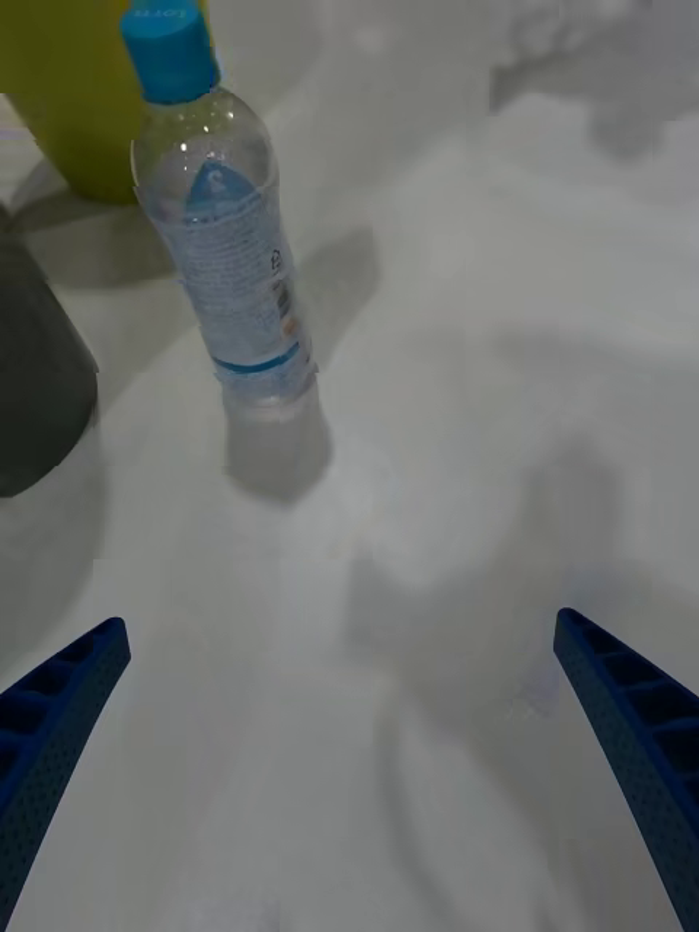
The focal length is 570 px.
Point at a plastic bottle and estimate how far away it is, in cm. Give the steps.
Location: (211, 179)
Edge pixels: (148, 216), (277, 192)
Span in pixels = sqrt((277 - 148)^2 + (216 - 192)^2) = 131 px
Real span: about 6.0 cm
Distance = focal length * real span / span in pixels = 570 * 6.0 / 131 = 26.1 cm
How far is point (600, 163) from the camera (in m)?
0.460
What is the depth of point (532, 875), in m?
0.248
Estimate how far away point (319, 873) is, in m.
0.256
